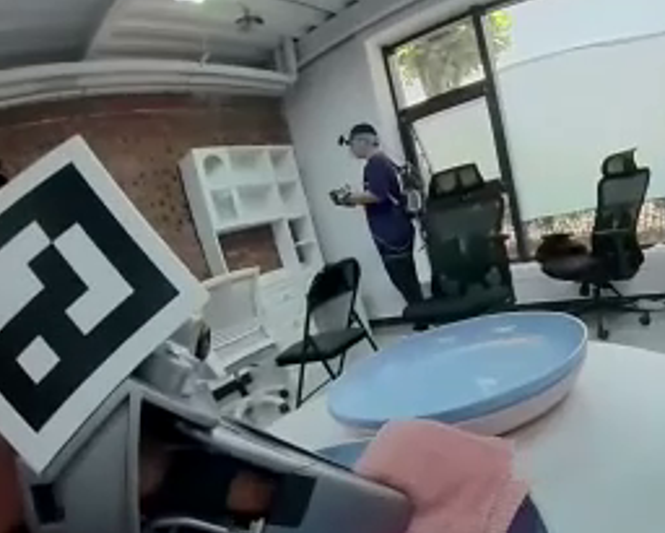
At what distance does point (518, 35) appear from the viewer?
2.83 meters

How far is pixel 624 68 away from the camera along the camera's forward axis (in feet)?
7.55

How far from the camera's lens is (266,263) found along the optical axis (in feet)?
12.28

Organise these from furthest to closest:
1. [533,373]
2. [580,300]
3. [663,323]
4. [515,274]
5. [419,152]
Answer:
[419,152], [515,274], [580,300], [663,323], [533,373]

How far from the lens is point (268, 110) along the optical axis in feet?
13.45

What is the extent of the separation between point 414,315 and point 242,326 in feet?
3.49

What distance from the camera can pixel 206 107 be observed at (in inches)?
144.60

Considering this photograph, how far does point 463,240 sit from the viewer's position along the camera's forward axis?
2241mm

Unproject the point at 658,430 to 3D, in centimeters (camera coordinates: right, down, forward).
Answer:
(20.2, 9.6, 17.5)

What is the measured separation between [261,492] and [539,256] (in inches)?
117.98

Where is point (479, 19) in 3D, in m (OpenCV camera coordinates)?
(0.997, -2.049, 2.984)

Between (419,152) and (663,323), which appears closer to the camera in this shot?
(663,323)

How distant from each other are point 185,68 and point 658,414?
11.948 ft

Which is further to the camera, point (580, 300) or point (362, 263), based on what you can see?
point (362, 263)

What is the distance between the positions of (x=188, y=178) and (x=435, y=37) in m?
2.29

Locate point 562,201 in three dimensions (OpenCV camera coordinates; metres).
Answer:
(1.704, -0.593, 2.769)

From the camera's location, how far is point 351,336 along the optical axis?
2.05 m

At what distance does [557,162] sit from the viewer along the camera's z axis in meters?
2.76

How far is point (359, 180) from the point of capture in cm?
380.3

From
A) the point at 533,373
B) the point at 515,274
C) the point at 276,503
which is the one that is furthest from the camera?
the point at 515,274

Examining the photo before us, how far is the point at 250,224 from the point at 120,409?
11.432 feet

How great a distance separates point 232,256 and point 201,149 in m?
0.87
